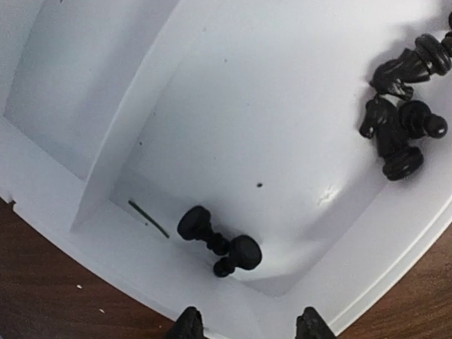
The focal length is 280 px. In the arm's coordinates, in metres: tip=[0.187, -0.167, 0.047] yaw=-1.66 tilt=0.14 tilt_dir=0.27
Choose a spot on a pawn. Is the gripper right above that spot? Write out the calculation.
Pawn: at (245, 253)
Where the gripper would land: (253, 273)
Gap right in the image ≈ -0.004 m
Gap up in the image ≈ 0.011 m
Image right, in the arm's axes = (cos(yaw), sin(yaw)) = (cos(-1.66), sin(-1.66)) = (-0.089, -0.996)
Image up, in the arm's axes = (-sin(yaw), cos(yaw)) = (0.996, -0.089)
Move = gap right * image right + gap up * image up = -0.004 * (-0.089, -0.996) + 0.011 * (0.996, -0.089) = (0.011, 0.003) m
Target = tip + move = (0.187, -0.167) + (0.011, 0.003) = (0.198, -0.164) m
Length of the move = sqrt(0.011^2 + 0.003^2) = 0.011 m
Lined up (within 0.02 m)? 0.011 < 0.02, so yes
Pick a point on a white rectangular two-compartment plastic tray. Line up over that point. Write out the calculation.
White rectangular two-compartment plastic tray: at (169, 88)
Where the gripper would land: (253, 273)
Gap right in the image ≈ -0.034 m
Gap up in the image ≈ 0.079 m
Image right, in the arm's axes = (cos(yaw), sin(yaw)) = (cos(-1.66), sin(-1.66)) = (-0.089, -0.996)
Image up, in the arm's axes = (-sin(yaw), cos(yaw)) = (0.996, -0.089)
Move = gap right * image right + gap up * image up = -0.034 * (-0.089, -0.996) + 0.079 * (0.996, -0.089) = (0.082, 0.027) m
Target = tip + move = (0.187, -0.167) + (0.082, 0.027) = (0.269, -0.140) m
Length of the move = sqrt(0.082^2 + 0.027^2) = 0.086 m
Lined up to begin with (within 0.02 m)? 0.086 >= 0.02, so no
